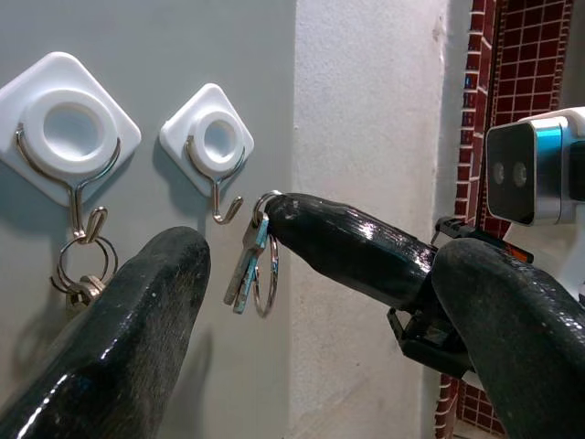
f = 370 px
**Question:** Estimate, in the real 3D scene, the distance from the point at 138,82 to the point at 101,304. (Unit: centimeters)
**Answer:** 11.6cm

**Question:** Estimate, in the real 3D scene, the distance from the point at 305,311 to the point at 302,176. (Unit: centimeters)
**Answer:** 9.9cm

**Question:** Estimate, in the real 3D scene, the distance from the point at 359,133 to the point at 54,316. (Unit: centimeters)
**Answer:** 24.1cm

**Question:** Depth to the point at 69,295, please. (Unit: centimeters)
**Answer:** 14.0cm

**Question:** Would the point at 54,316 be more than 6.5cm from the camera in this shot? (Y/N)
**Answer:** Y

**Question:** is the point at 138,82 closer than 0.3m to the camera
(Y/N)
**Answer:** Y

